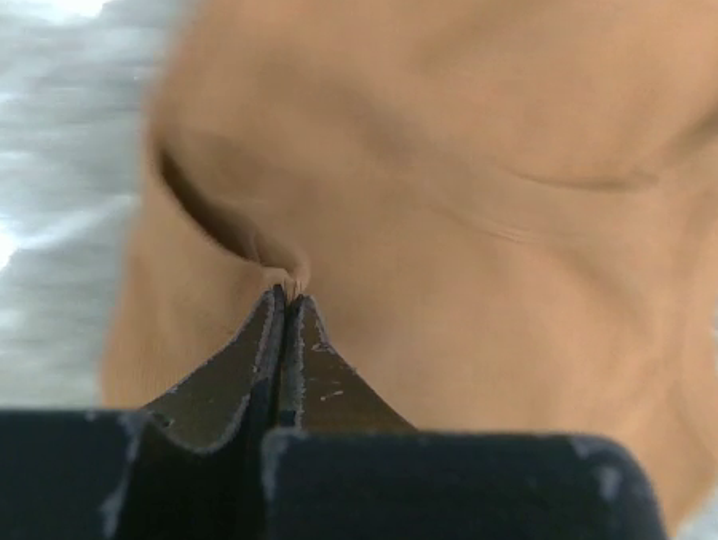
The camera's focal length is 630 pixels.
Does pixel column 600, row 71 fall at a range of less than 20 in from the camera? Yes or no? Yes
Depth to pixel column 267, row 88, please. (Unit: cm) 19.0 cm.
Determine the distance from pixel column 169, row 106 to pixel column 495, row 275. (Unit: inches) It comes to 5.7 in.
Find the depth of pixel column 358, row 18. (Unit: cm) Pixel column 358, row 18 sits about 20.1 cm away.
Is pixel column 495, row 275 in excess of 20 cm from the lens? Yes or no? Yes
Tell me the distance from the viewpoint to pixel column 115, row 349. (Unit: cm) Close to 18.0 cm.
